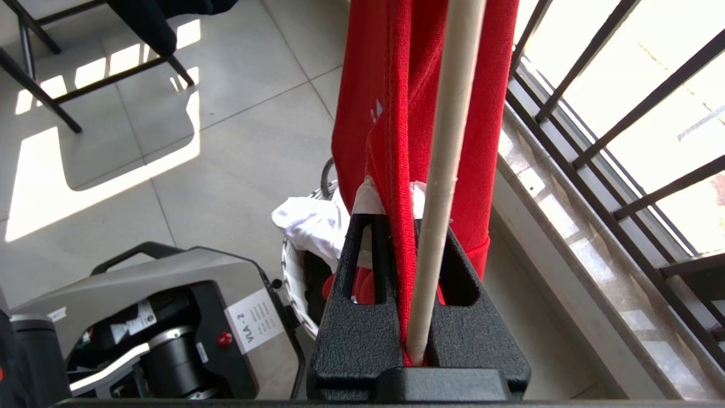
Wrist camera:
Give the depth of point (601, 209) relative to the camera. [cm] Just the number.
72.1
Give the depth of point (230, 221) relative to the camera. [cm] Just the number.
108.7
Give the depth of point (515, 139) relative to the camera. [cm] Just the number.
84.0
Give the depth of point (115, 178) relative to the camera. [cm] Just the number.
114.3
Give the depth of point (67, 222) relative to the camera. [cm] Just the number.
109.1
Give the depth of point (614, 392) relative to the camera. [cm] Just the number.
86.7
